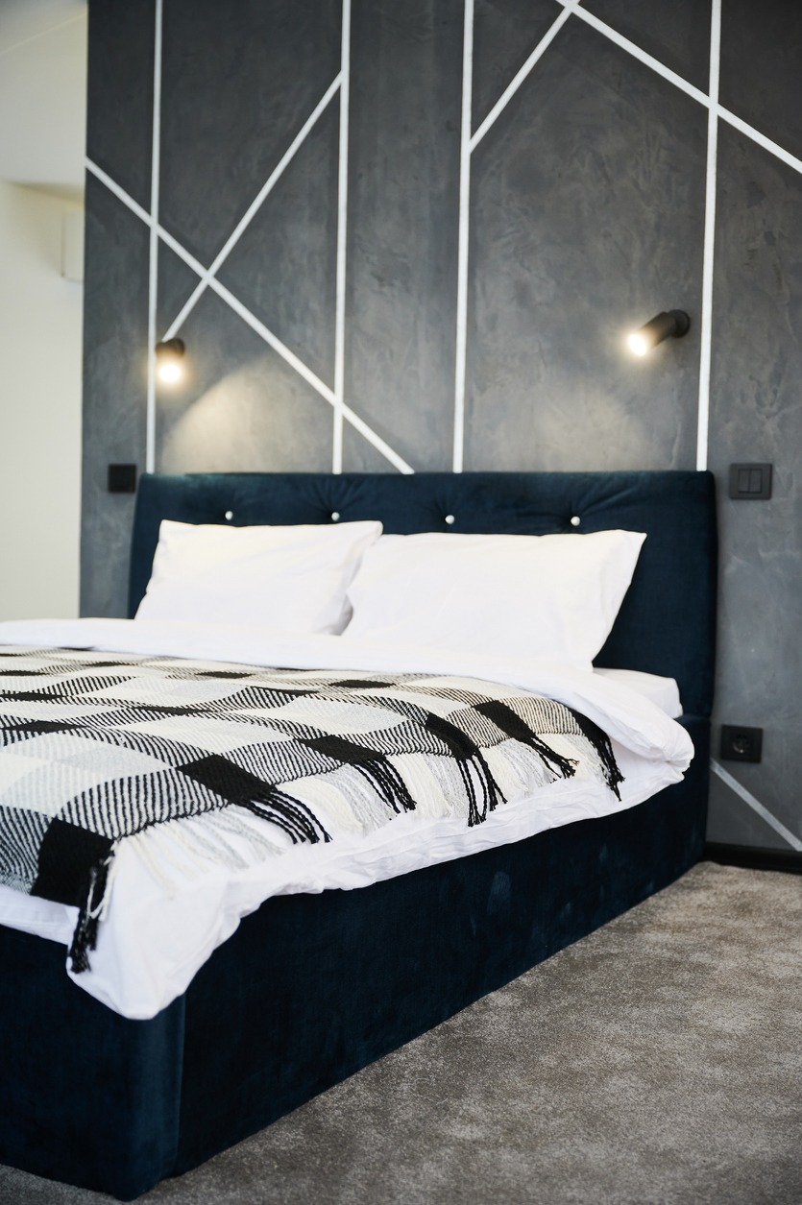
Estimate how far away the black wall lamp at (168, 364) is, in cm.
401.2
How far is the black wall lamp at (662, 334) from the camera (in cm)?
324.4
